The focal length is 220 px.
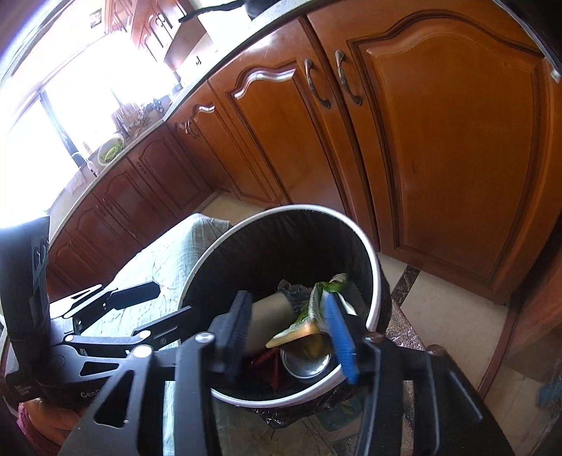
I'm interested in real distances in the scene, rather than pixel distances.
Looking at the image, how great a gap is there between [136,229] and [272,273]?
57.05 inches

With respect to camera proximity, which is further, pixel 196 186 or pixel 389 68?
pixel 196 186

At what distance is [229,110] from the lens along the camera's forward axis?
605 millimetres

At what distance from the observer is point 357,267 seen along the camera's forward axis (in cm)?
21.3

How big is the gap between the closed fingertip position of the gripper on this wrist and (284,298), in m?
0.12

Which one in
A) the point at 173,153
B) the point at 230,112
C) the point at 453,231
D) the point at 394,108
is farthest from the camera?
the point at 173,153

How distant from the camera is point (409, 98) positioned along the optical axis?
24.4 cm

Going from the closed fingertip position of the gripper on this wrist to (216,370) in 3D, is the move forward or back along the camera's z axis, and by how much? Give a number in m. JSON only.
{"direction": "back", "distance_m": 0.063}

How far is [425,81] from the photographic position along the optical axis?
7.91 inches

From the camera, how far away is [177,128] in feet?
3.56

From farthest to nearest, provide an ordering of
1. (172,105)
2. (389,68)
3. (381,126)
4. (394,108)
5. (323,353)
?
(172,105), (381,126), (394,108), (389,68), (323,353)

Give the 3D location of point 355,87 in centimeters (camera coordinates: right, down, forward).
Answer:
(12.3, -26.9, 29.4)

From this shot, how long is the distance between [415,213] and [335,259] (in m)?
0.31

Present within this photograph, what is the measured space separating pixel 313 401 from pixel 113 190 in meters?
1.59

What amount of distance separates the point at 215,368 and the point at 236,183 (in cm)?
112.2

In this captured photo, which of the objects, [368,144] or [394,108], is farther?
[368,144]

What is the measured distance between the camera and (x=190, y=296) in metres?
0.21

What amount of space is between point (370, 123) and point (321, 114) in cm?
11.5

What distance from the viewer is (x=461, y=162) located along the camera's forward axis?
256 mm

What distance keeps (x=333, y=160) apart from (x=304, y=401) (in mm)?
499

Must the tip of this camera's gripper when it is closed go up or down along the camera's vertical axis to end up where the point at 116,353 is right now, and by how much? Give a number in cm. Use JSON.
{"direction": "down", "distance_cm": 2.8}

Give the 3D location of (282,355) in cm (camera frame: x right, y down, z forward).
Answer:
(-0.3, 11.1, 18.8)

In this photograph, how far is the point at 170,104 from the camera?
134.3 centimetres

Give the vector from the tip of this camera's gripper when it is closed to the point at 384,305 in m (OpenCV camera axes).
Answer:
(0.066, 0.008, 0.004)

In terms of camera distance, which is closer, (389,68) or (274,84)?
(389,68)

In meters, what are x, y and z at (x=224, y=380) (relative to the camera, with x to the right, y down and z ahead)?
(-0.023, 0.052, 0.067)

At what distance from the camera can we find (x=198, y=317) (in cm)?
14.2
